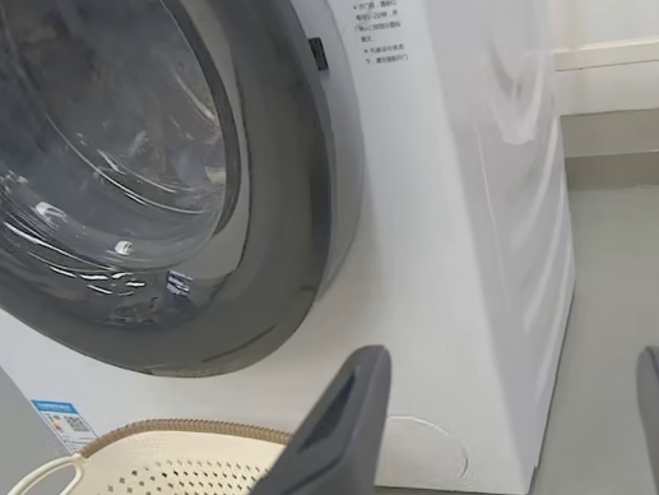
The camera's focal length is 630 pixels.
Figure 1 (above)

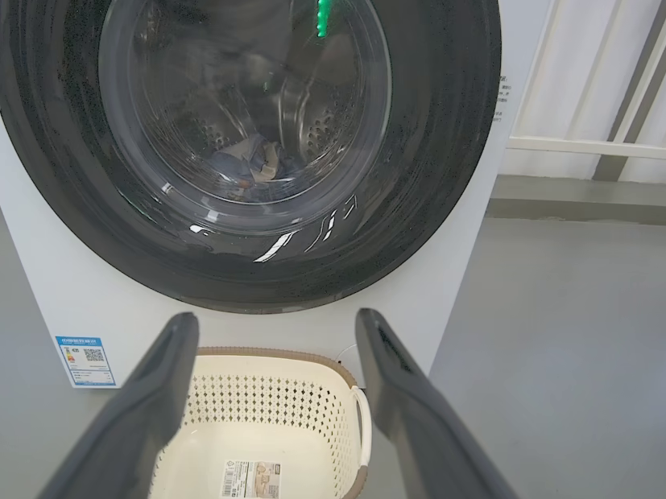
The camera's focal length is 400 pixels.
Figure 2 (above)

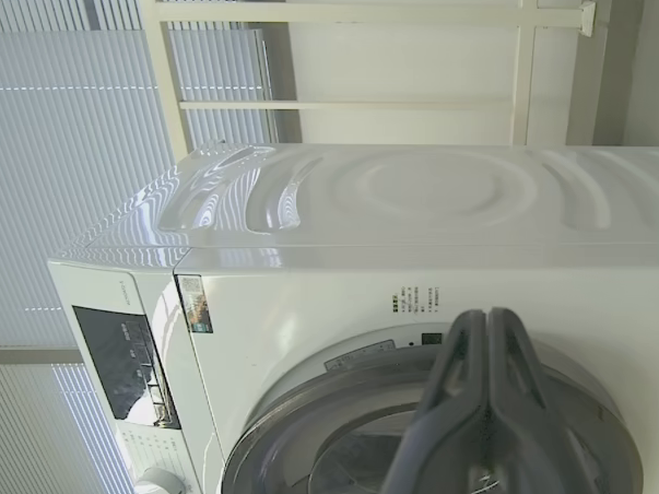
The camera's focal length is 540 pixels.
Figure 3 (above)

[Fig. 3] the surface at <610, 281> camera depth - 0.443 m
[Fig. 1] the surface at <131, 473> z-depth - 0.684 m
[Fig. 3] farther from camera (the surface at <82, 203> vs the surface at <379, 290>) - the surface at <82, 203>
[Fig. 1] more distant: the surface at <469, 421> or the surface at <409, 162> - the surface at <469, 421>
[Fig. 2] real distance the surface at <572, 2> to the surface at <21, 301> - 1.571 m
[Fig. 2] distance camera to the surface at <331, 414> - 0.528 m
